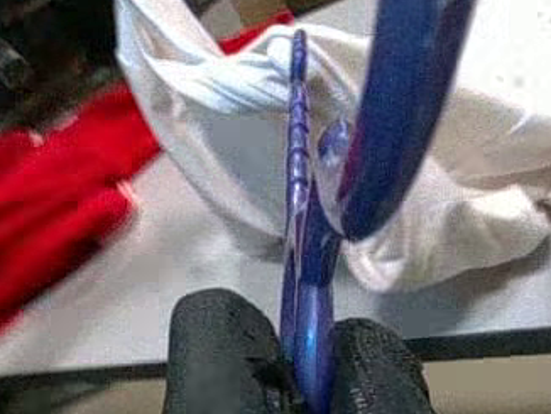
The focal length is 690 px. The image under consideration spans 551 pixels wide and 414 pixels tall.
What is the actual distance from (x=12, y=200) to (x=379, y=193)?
2.088 ft

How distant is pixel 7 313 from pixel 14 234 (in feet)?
0.28

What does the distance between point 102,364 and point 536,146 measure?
28.4 cm

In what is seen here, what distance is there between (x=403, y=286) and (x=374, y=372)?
8.13 inches

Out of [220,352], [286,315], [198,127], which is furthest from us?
[198,127]

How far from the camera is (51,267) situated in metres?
0.59

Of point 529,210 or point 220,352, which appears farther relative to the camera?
point 529,210

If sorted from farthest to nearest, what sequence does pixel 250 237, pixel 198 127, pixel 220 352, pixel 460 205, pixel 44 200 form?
1. pixel 44 200
2. pixel 250 237
3. pixel 198 127
4. pixel 460 205
5. pixel 220 352

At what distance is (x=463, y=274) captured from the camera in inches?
12.55

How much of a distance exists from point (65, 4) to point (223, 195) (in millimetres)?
123

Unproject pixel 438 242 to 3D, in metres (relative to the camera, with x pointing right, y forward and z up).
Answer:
(0.063, 0.270, -0.015)

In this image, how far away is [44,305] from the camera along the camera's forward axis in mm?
566

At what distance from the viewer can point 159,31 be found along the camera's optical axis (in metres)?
0.32

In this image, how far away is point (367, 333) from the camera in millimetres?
85

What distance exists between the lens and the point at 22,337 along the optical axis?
0.54 metres

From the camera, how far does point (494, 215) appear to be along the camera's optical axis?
281mm

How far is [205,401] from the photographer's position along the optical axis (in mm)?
65

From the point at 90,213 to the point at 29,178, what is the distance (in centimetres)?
11.2

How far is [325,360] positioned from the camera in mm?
82

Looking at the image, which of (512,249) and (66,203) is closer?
(512,249)

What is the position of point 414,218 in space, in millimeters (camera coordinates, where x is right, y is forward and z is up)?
(53, 264, -5)

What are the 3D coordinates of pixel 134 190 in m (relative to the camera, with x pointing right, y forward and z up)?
(-0.143, 0.696, 0.015)
